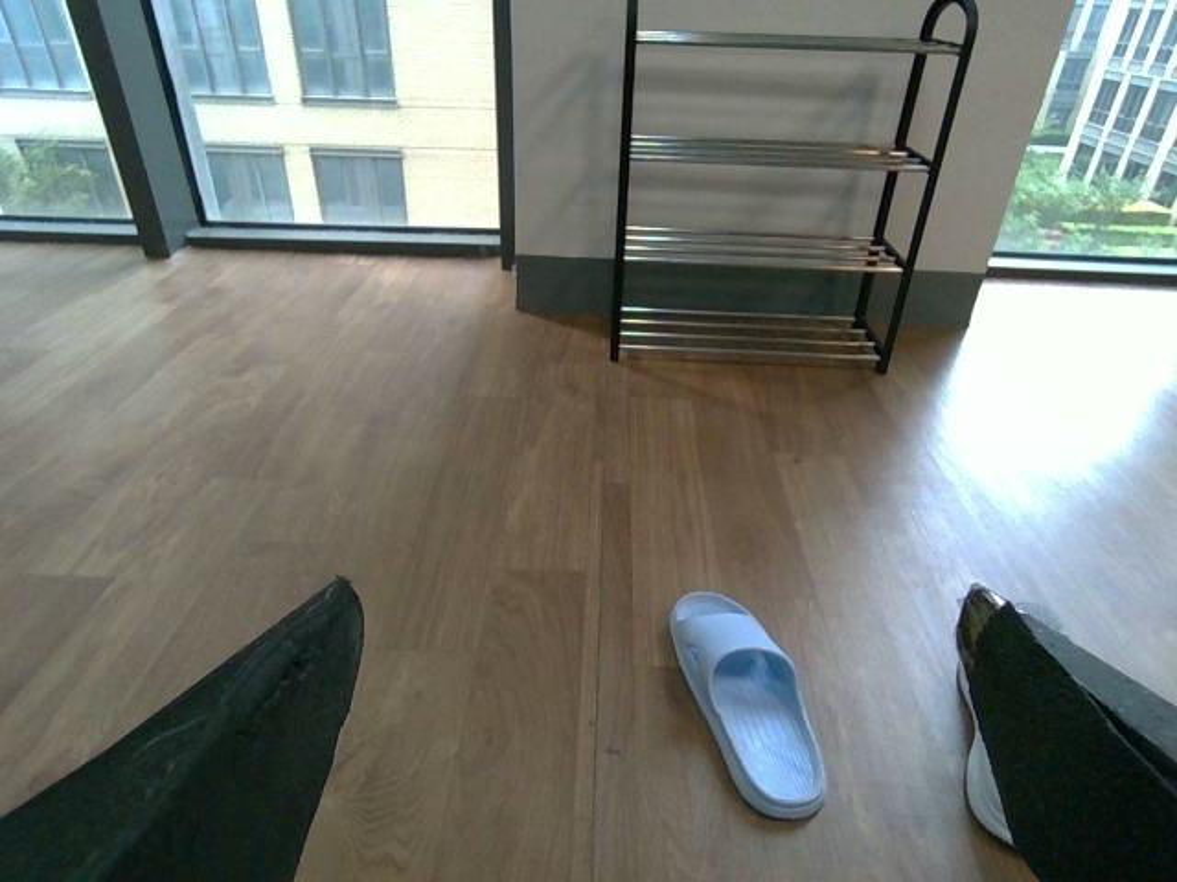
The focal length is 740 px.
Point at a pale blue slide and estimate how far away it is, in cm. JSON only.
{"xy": [742, 678], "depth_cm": 70.1}
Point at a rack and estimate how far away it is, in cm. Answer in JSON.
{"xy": [639, 329], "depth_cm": 142.9}
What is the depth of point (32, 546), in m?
0.865
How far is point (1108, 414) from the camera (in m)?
1.176
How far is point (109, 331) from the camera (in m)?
1.416
